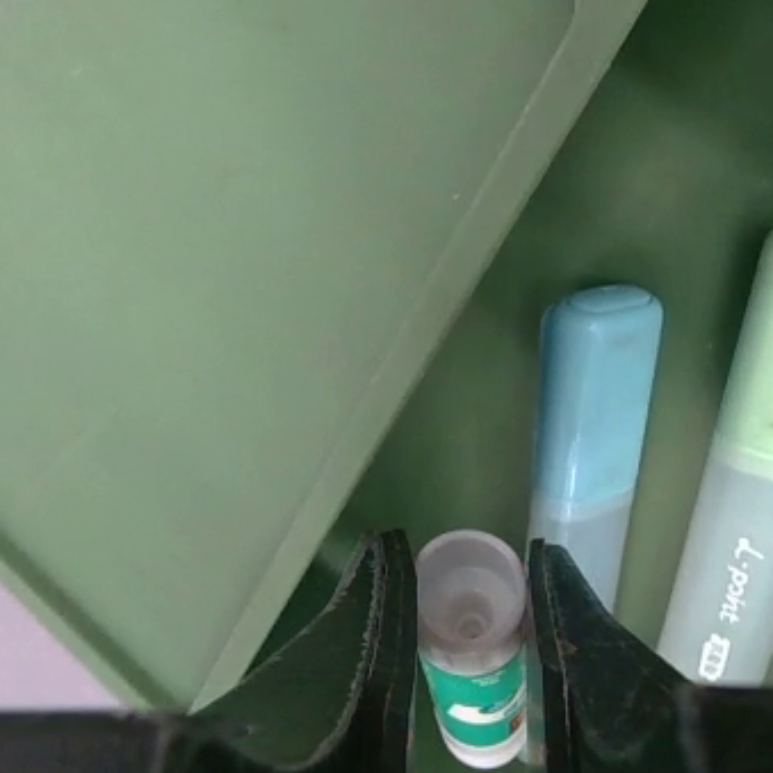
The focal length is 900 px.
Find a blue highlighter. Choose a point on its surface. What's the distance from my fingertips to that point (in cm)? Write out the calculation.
Where the fingertips would meet: pixel (474, 557), depth ≈ 14.9 cm
Blue highlighter: pixel (600, 334), depth ≈ 16.3 cm
Ahead = object depth − fingertip depth = 16.3 − 14.9 = 1.4 cm
Right of the fingertips ≈ 2.3 cm
Down from the fingertips ≈ -3.9 cm
Total distance = √(ahead² + right² + down²) = √(1.4² + 2.3² + (-3.9)²) = 4.7 cm
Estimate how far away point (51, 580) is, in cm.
19.4
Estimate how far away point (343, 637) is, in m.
0.097
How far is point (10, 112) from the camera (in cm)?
14.4
